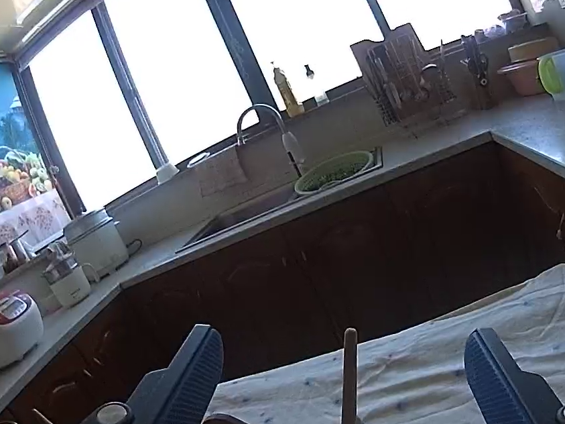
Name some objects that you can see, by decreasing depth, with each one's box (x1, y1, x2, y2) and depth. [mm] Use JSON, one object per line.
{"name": "white rice cooker", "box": [64, 209, 129, 277], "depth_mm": 1643}
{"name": "silver faucet", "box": [236, 103, 305, 177], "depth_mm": 1611}
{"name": "green plastic basket", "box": [294, 150, 375, 195], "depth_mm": 1470}

